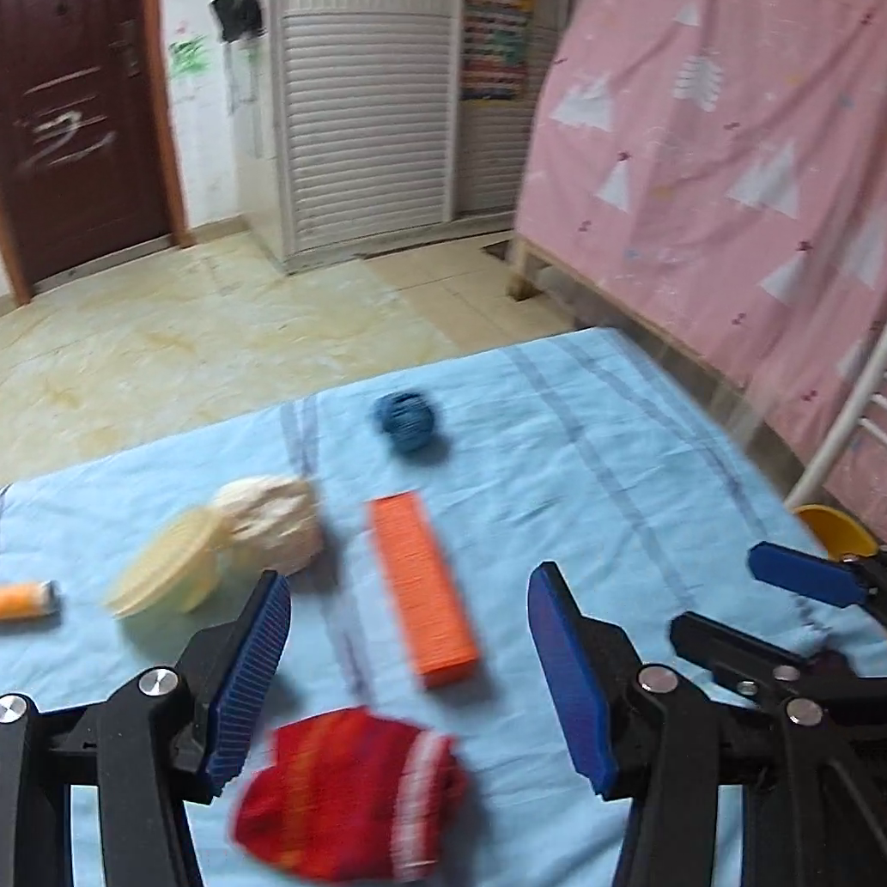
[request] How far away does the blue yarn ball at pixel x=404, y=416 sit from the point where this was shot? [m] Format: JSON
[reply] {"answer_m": 0.29}
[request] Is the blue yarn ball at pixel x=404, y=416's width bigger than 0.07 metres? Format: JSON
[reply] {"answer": false}
